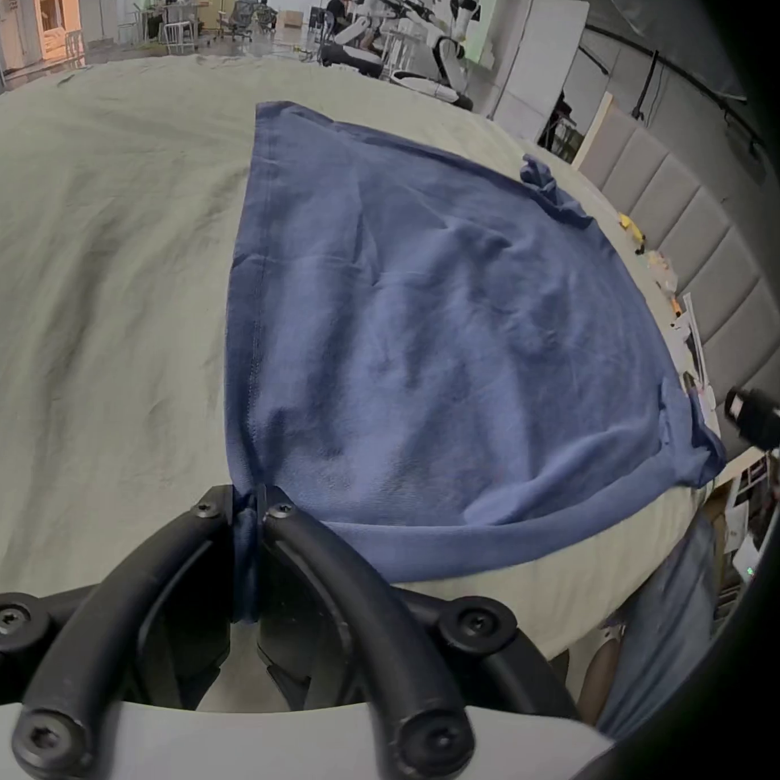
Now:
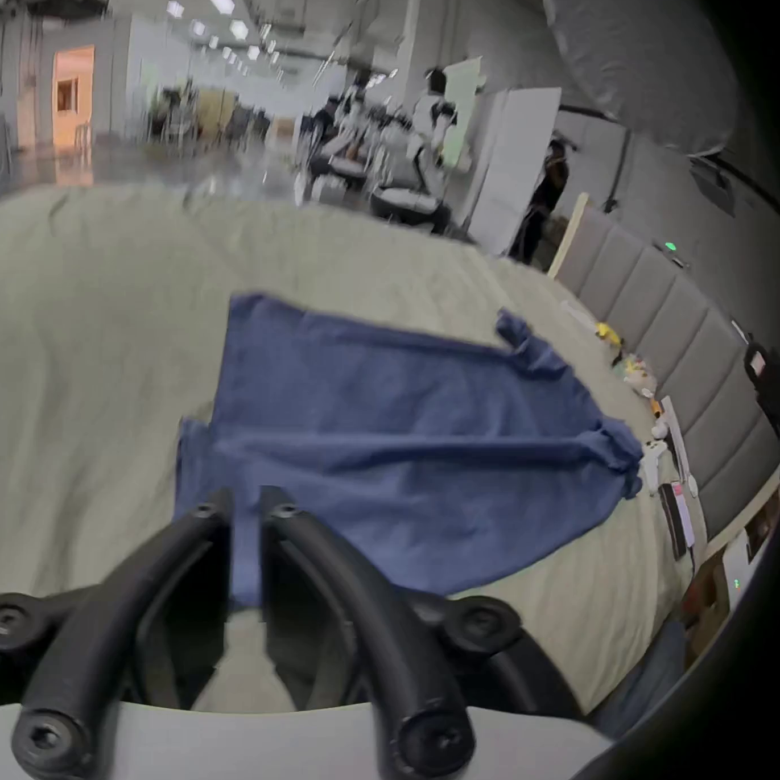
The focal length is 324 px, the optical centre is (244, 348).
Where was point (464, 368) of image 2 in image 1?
[493, 188]
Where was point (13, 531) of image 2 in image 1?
[30, 284]
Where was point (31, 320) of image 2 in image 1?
[52, 143]
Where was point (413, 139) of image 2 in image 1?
[433, 30]
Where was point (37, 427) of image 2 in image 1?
[63, 201]
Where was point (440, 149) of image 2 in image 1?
[461, 40]
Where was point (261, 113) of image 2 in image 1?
[266, 2]
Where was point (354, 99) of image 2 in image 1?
out of view
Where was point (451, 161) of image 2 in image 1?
[473, 56]
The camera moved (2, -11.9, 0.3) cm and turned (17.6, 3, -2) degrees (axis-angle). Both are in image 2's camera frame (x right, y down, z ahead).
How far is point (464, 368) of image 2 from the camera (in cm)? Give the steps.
In image 1: (493, 188)
Lens distortion: too large to triangulate
Depth ≈ 36.3 cm
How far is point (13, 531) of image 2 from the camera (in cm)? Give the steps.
In image 1: (30, 284)
Lens distortion: too large to triangulate
Depth ≈ 16.2 cm
